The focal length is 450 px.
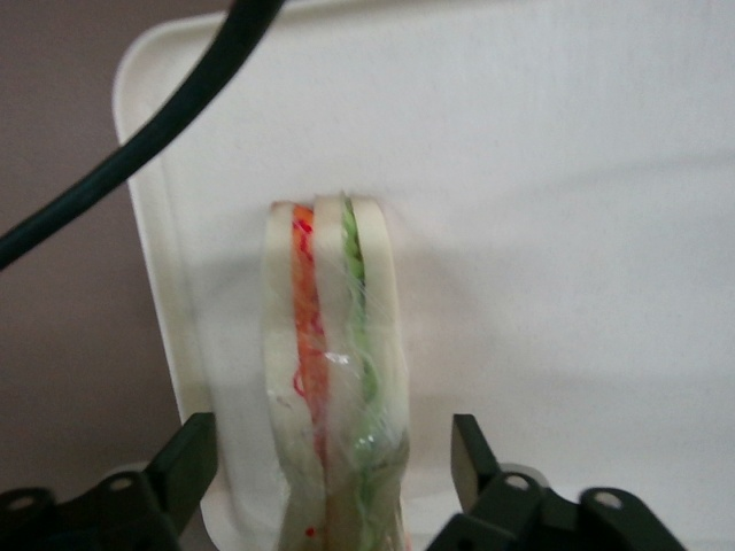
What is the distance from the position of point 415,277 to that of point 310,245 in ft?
0.173

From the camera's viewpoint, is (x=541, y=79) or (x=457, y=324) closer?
(x=541, y=79)

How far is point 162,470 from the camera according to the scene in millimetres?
115

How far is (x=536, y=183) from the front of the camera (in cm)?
18.2

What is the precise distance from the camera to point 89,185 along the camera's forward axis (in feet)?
0.511

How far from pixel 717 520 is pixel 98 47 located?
0.353m

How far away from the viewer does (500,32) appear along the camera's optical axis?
6.72 inches

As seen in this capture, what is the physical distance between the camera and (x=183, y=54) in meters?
0.186

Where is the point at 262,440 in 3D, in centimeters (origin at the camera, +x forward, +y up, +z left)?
(22.5, -8.1, 5.5)

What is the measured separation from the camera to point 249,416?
223 millimetres

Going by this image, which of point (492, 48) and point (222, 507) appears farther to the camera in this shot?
point (222, 507)

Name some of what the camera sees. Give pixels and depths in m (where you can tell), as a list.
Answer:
- tray (216, 299): 0.211 m
- sandwich (334, 392): 0.161 m
- black cable (139, 138)

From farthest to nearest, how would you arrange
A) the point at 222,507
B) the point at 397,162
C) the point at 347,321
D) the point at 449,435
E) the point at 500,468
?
the point at 222,507 > the point at 449,435 > the point at 397,162 > the point at 347,321 > the point at 500,468

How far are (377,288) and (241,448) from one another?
0.412 ft

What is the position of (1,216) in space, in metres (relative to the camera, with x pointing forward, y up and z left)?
(0.222, 0.033, 0.185)

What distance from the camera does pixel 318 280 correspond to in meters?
0.164

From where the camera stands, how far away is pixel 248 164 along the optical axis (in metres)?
0.194

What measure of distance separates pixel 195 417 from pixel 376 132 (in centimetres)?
12.8
